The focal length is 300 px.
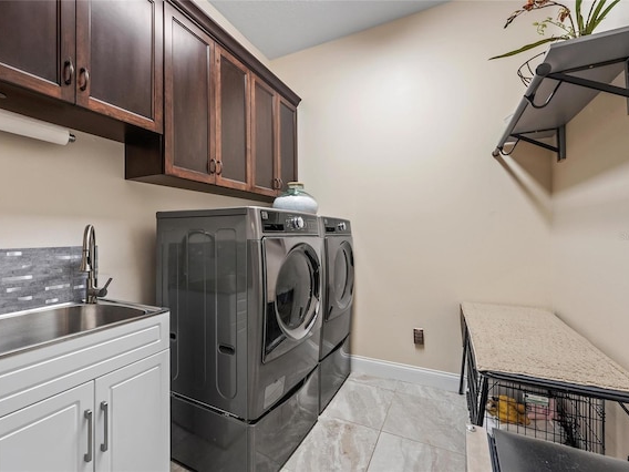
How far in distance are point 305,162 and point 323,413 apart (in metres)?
2.09

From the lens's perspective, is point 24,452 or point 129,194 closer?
point 24,452

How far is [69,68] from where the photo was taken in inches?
42.5

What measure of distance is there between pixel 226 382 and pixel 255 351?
23 cm

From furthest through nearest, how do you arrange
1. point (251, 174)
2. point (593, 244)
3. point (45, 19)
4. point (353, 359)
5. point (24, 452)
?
point (353, 359) → point (251, 174) → point (593, 244) → point (45, 19) → point (24, 452)

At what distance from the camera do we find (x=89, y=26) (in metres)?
1.15

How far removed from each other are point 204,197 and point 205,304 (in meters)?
1.04

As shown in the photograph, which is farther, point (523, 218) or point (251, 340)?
point (523, 218)

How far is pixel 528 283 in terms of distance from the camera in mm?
2169

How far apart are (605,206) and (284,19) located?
2.49 metres

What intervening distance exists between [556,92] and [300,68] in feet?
7.05

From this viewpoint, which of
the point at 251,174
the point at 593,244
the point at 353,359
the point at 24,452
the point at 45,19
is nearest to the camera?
the point at 24,452

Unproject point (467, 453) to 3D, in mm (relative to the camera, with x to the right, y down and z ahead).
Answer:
(448, 638, 892)

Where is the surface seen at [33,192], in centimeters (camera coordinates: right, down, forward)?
(-123, -19, 126)

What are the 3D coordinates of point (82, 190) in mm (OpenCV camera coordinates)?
(-1149, -227, 1434)

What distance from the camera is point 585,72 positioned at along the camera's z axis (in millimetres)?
1254

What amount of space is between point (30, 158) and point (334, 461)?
207 cm

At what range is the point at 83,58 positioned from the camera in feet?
3.70

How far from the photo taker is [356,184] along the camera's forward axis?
266 centimetres

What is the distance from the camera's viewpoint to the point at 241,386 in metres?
1.32

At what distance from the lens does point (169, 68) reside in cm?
150

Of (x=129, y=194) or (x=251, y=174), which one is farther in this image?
(x=251, y=174)

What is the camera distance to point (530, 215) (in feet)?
7.14
